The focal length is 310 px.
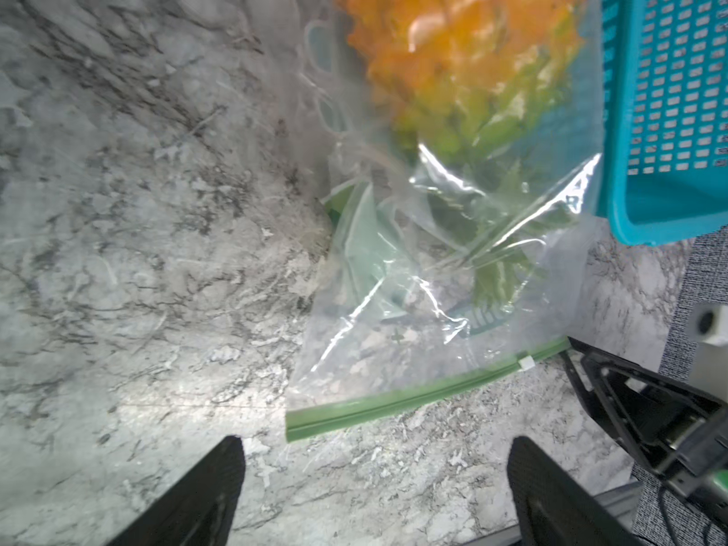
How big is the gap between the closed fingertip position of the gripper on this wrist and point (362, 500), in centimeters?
20.1

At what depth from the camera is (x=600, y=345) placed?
16.08 inches

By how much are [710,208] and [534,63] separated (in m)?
0.31

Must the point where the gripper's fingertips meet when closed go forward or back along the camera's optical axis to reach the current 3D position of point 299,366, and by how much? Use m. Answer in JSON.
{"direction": "forward", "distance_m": 0.112}

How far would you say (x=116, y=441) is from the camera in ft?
0.54

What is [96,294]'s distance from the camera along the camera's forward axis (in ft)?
0.50

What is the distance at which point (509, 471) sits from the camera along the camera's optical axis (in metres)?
0.09

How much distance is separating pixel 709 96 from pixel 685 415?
289 millimetres

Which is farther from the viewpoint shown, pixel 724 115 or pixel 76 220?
pixel 724 115

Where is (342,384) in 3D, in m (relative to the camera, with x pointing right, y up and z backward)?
(-0.015, -0.077, -0.224)

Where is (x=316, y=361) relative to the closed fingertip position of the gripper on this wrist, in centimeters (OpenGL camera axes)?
(-3.5, -0.6, -11.8)

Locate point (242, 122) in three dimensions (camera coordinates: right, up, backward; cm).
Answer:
(-6.6, 7.7, -17.0)

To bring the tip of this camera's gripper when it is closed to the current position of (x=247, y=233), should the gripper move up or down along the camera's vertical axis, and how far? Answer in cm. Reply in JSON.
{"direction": "up", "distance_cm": 7.3}

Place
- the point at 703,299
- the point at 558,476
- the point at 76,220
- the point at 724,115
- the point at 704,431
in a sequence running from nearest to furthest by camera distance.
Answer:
the point at 558,476
the point at 76,220
the point at 704,431
the point at 724,115
the point at 703,299

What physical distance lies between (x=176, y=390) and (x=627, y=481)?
761 millimetres

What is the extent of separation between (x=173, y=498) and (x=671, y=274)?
2.277 ft

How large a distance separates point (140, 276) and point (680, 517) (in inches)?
34.50

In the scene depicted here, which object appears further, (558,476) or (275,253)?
(275,253)

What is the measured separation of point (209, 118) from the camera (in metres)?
0.16

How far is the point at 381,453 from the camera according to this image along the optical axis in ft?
0.83

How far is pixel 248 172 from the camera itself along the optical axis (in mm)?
175

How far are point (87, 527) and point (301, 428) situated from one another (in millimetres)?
118

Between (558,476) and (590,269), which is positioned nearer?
(558,476)

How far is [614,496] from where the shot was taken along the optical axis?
1.721ft

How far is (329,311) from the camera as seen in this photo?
0.21 meters

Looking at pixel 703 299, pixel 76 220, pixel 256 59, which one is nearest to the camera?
pixel 76 220

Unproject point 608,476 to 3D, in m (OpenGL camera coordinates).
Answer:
(0.408, -0.317, -0.494)
